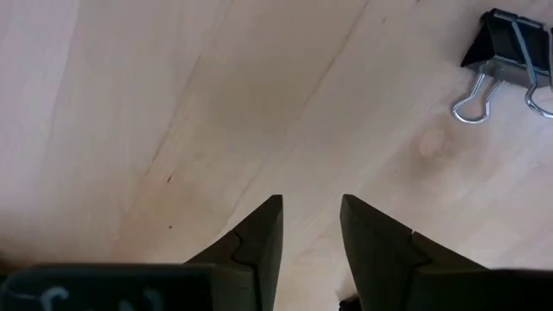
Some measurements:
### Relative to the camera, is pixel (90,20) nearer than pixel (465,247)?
yes

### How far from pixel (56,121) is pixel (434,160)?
Around 173 mm, point to point.

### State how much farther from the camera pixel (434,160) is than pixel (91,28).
It's 25 mm farther away.

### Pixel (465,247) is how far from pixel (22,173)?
Somewhere around 234 mm.

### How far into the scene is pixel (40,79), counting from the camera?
Pixel (40,79) sits about 115 mm away.

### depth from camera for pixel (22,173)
About 134 mm.

